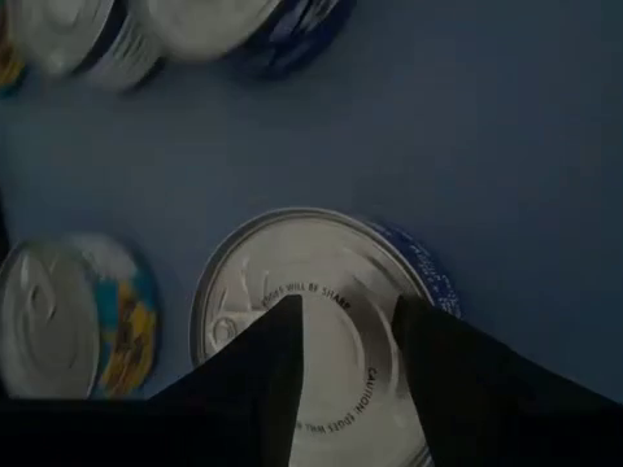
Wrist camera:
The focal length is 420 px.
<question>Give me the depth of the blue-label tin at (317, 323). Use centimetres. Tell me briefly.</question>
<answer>Looks like 11.4 centimeters.</answer>
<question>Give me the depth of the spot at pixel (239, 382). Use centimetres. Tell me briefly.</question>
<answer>Looks like 6.1 centimeters.</answer>
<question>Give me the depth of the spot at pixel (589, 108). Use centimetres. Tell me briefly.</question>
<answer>Looks like 11.4 centimeters.</answer>
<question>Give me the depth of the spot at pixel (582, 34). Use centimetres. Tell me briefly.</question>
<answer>Looks like 11.5 centimeters.</answer>
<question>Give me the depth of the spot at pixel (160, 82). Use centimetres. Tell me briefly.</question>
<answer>Looks like 19.3 centimeters.</answer>
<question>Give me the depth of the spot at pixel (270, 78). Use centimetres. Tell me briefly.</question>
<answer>Looks like 16.3 centimeters.</answer>
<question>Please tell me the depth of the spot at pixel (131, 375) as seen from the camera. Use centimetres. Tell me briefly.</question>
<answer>The spot at pixel (131, 375) sits about 19.0 centimeters away.</answer>
